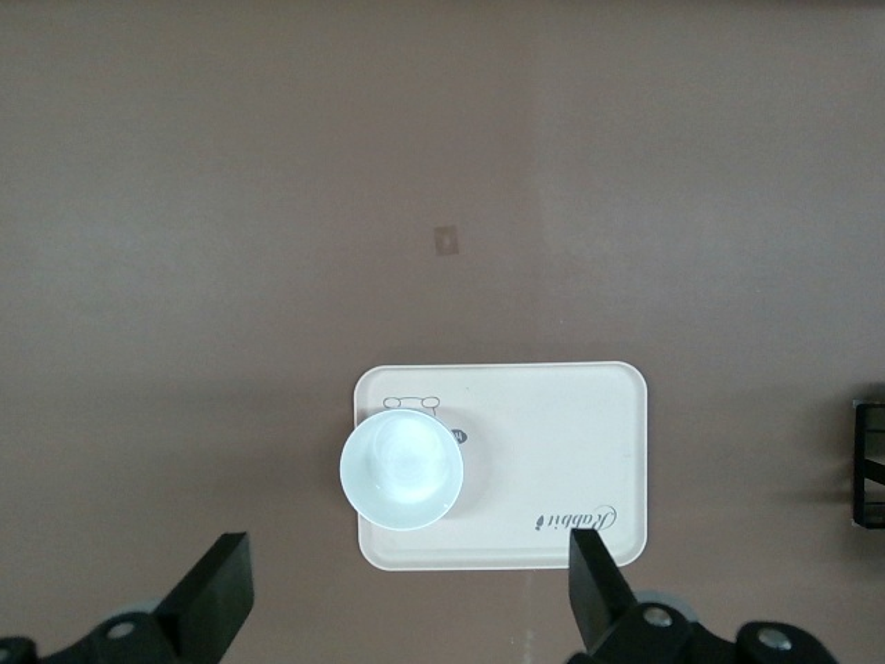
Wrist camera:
Input: I'm wondering whether the cup at (x=401, y=457) is less wide than 8.9 cm. Return JSON.
Output: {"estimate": false}
Input: What's the z-distance of the tray at (x=551, y=436) from the camera in cm? No need to be exact. Return JSON.
Output: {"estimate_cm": 57}
